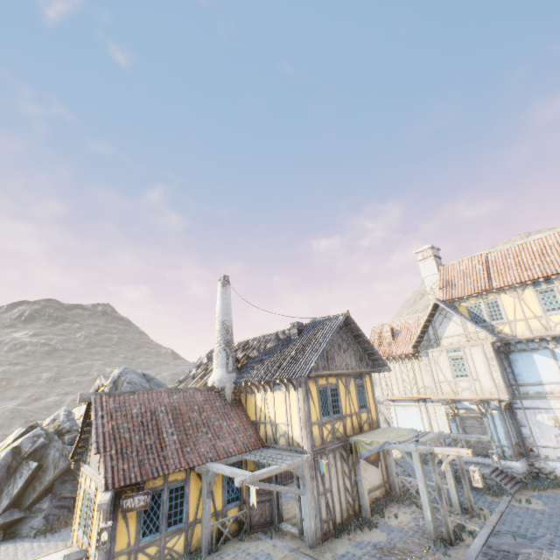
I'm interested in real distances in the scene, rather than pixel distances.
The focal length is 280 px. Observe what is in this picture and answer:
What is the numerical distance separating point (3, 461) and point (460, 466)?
72.0ft

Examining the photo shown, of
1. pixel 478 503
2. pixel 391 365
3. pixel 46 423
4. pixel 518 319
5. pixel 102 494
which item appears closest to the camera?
pixel 102 494

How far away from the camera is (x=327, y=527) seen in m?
10.8

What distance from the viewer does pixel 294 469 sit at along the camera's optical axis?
34.8 feet

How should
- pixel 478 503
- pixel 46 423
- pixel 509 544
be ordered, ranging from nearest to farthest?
1. pixel 509 544
2. pixel 478 503
3. pixel 46 423

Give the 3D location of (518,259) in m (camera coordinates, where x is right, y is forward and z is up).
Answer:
(14.48, 17.00, 1.25)

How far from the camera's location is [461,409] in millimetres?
16625

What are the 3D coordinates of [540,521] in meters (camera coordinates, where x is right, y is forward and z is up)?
(9.90, 10.65, -9.20)

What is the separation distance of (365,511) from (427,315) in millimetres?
11509

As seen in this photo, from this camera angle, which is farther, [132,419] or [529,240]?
[529,240]

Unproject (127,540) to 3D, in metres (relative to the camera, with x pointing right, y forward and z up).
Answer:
(-4.94, 9.06, -8.43)

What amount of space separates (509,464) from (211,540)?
14.9 metres

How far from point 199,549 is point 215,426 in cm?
406

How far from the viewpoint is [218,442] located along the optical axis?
12.1 m

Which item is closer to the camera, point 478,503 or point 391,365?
point 478,503

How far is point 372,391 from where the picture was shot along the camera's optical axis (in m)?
15.5

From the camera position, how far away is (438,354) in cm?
1791

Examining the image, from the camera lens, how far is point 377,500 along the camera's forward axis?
13086 millimetres

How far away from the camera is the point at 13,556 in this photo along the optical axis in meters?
11.2

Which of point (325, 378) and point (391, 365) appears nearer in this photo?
point (325, 378)

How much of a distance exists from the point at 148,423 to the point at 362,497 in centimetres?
962

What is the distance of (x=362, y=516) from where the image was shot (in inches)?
470

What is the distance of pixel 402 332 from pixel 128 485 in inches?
785
